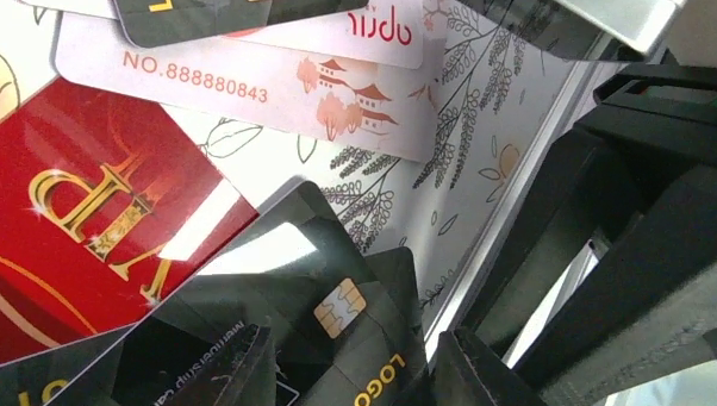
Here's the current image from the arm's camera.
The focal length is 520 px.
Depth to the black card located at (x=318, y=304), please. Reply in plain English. The range from the camera to the black card located at (x=318, y=304) is 10.8 centimeters.
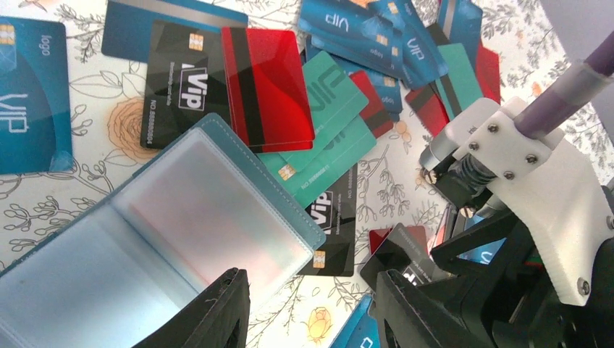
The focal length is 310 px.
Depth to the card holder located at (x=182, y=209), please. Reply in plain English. The range from the camera to the card holder located at (x=182, y=209) is 16.5 centimeters.
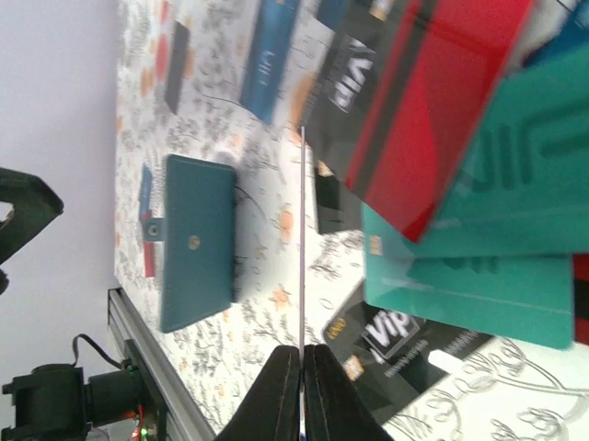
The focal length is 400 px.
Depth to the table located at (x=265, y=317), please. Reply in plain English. The range from the camera to the table located at (x=265, y=317) is 26.0 centimeters.
